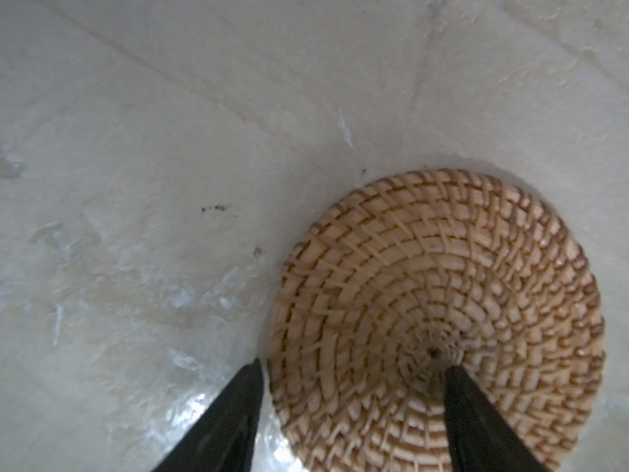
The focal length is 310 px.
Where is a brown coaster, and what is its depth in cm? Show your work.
Position in the image: (438, 271)
Opposite edges: (270, 333), (603, 329)
Size in pixels = sqrt((603 - 270)^2 + (333 - 329)^2) = 333 px
Actual size ≈ 10.7 cm
Distance from the camera = focal length * actual size / size in pixels = 310 * 10.7 / 333 = 10.0 cm
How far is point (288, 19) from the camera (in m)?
0.095
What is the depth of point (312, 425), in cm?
9.5
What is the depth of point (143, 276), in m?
0.095
